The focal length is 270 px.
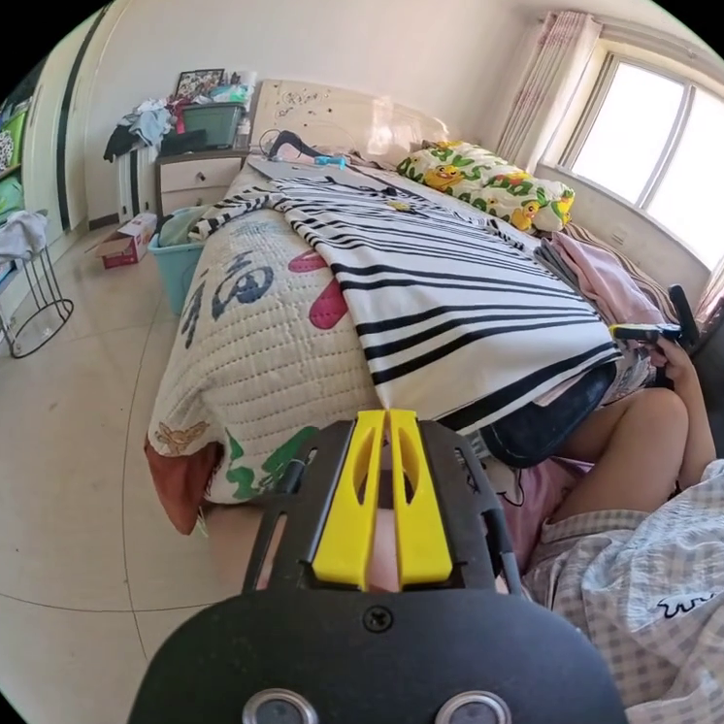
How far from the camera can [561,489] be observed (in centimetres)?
54.9

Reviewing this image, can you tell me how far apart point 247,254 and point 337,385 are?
0.181 m

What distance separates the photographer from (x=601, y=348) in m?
0.386

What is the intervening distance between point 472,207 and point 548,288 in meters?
1.291

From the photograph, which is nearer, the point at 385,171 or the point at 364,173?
the point at 364,173

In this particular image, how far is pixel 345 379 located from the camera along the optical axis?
0.220 meters

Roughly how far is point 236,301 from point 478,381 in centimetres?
22.2

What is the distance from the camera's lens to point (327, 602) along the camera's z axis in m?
0.043

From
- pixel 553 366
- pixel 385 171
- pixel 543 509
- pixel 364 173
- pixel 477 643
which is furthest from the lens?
pixel 385 171

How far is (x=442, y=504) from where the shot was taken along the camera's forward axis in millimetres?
70

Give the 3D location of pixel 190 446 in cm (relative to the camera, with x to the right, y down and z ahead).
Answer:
(-20.8, 9.4, 28.3)

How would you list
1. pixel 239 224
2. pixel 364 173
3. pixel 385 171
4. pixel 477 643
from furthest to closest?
pixel 385 171 > pixel 364 173 > pixel 239 224 > pixel 477 643

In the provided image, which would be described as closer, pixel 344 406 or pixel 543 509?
pixel 344 406

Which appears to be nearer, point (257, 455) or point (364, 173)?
point (257, 455)

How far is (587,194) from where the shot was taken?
156.6cm

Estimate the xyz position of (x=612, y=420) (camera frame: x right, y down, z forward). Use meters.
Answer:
(0.637, 0.125, 0.497)

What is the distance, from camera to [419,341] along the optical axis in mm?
226

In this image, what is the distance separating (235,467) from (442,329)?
0.234m

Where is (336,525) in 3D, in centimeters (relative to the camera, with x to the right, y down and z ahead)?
(-0.8, 4.5, 6.6)

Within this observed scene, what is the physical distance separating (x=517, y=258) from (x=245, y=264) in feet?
2.087

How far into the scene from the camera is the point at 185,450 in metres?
0.279

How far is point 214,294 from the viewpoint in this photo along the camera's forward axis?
23.8 cm

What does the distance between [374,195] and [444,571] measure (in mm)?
839
